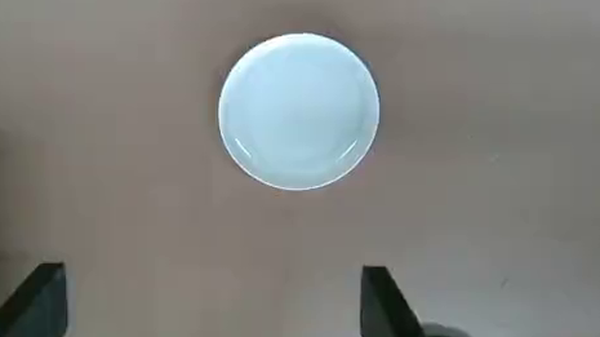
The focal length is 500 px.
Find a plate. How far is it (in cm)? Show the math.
Position in the image: (300, 96)
Endpoints: (218, 112), (378, 112)
Apparent size = 378 − 218 = 160 px
Actual size ≈ 18.7 cm
Distance = focal length × actual size / apparent size = 500 × 18.7 / 160 = 58.4 cm
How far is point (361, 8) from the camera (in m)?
0.573
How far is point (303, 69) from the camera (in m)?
0.581
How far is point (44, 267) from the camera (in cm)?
14.9
